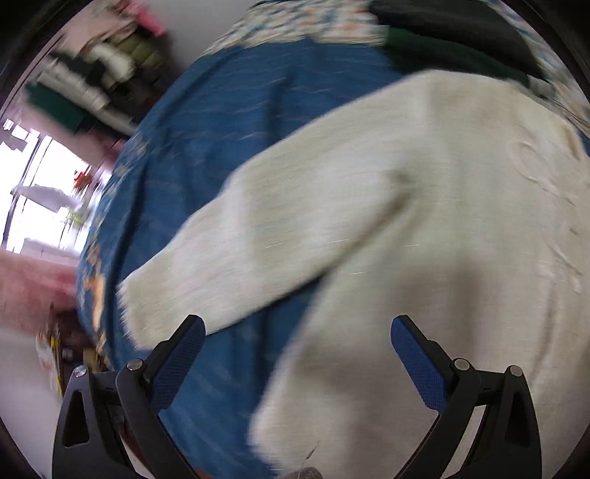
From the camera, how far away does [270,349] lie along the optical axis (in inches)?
6.70

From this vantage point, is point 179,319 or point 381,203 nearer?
point 381,203

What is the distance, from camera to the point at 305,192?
188 mm

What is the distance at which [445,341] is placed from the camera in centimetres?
12.5

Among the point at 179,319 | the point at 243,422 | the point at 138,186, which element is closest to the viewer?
the point at 243,422

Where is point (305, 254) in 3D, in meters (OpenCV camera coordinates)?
(0.007, 0.003, 0.171)

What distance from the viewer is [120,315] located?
0.835 feet

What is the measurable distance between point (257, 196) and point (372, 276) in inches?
4.91

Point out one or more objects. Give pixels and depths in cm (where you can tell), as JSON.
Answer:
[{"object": "fuzzy cream cardigan", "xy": [423, 228], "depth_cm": 15.2}, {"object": "blue bedspread", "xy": [236, 122], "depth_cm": 27.9}, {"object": "bright window", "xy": [33, 180]}, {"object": "dark green garment", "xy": [447, 54]}]

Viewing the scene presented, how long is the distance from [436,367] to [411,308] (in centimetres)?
8.1

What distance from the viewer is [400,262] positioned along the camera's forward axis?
0.15 meters

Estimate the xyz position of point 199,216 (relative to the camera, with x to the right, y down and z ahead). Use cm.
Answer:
(-10.8, -3.7, 23.6)

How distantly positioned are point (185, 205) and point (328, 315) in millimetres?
223

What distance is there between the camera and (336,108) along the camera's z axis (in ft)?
0.75

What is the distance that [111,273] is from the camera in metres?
0.29

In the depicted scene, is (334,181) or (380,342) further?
(334,181)

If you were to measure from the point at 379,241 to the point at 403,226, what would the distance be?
0.075 ft

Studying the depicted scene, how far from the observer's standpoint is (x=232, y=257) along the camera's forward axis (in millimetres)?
195
